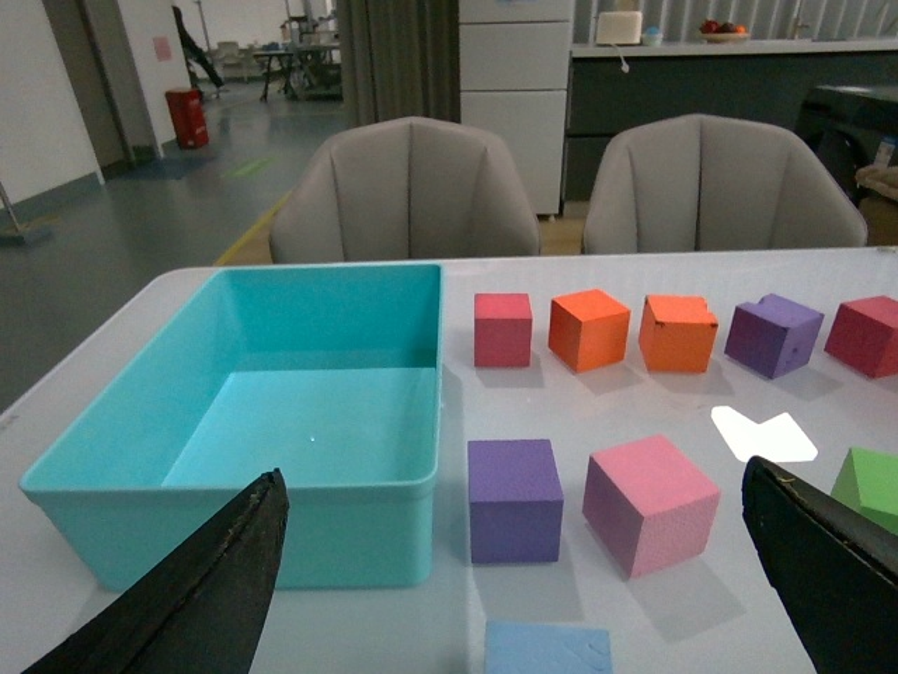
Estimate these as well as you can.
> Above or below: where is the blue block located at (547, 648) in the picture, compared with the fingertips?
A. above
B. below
B.
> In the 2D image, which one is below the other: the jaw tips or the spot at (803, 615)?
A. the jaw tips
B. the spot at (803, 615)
B.
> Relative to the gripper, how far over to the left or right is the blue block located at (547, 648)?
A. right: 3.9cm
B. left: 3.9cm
A.
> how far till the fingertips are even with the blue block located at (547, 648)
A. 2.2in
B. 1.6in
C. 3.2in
C.
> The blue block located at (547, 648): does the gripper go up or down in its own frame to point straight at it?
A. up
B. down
B.
